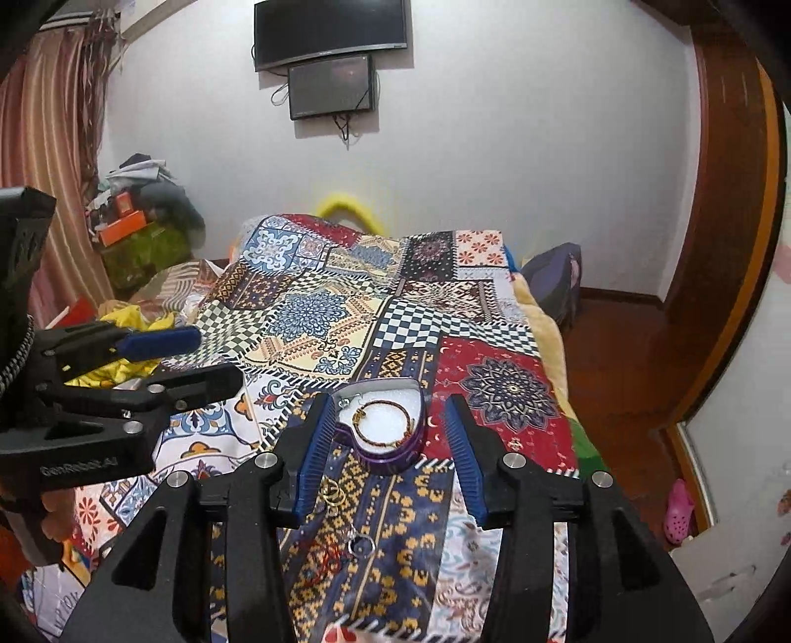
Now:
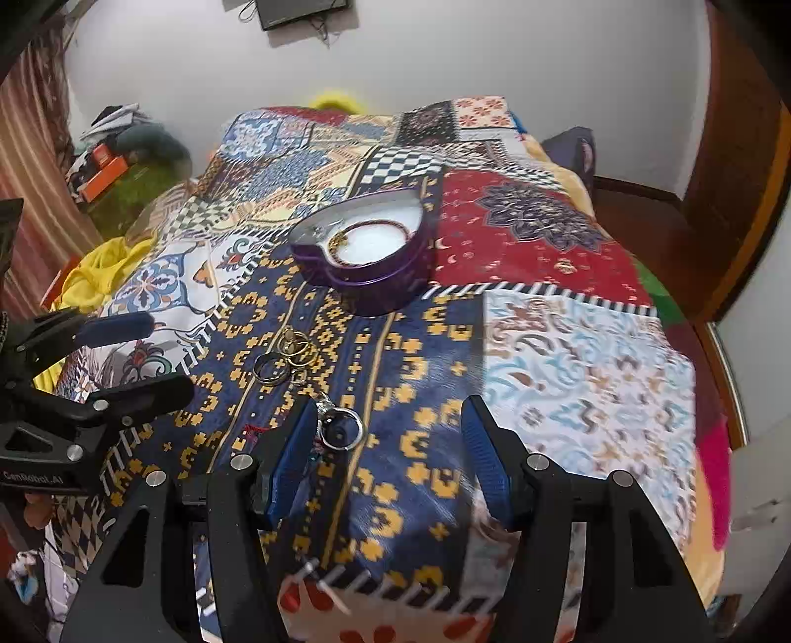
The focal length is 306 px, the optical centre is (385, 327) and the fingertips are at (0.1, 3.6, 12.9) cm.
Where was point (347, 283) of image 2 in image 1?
[368, 458]
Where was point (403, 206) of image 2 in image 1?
[406, 389]
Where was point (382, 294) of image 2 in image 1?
[389, 464]
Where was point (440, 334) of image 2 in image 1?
[424, 496]
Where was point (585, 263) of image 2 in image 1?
[531, 440]
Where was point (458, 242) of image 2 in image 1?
[443, 422]
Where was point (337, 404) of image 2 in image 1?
[358, 531]
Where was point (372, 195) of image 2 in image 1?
[384, 379]
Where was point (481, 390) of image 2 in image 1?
[444, 529]
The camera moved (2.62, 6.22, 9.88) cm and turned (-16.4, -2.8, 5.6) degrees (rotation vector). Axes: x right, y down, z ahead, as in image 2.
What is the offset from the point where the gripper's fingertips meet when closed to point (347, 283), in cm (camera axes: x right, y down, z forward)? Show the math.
Same point in image 1: (368, 458)
Lens distortion: too large to triangulate
Depth ≈ 16.3 cm
Right of the camera = (x - centre x) · depth / focal length = (347 - 385) · 16.3 / 306 = -2.0 cm
Down from the camera = (y - centre y) · depth / focal length = (283 - 327) · 16.3 / 306 = -2.3 cm
Offset = (right, down, depth) - fingertips = (-2.0, -2.3, 16.3) - (0.1, 3.6, 12.9) = (-2.1, -5.9, 3.4) cm
Between the fingers? no
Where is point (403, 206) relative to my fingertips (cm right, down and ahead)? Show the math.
Same point in image 1: (406, 389)
Lens distortion: too large to triangulate
Depth ≈ 21.3 cm
Right of the camera ≈ 1.3 cm
Down from the camera ≈ -8.9 cm
Offset = (right, down, depth) - fingertips = (1.3, -8.9, 21.3) - (0.1, 3.6, 12.9) = (1.2, -12.5, 8.4) cm
Between the fingers? no
